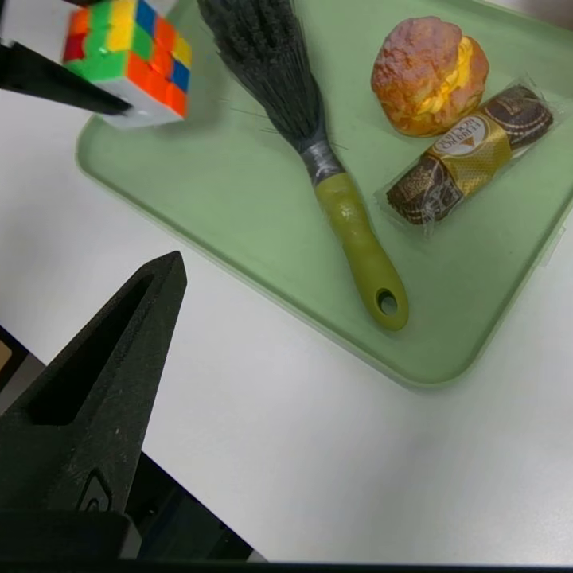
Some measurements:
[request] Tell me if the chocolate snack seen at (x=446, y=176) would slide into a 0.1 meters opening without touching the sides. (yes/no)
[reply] Yes.
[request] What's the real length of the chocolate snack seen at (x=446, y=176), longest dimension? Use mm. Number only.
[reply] 114
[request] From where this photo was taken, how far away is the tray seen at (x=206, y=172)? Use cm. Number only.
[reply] 41.3
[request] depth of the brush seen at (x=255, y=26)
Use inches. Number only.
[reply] 13.3
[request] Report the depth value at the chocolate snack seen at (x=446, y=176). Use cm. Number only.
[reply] 32.8
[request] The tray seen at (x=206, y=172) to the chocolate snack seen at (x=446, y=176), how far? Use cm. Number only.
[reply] 19.5
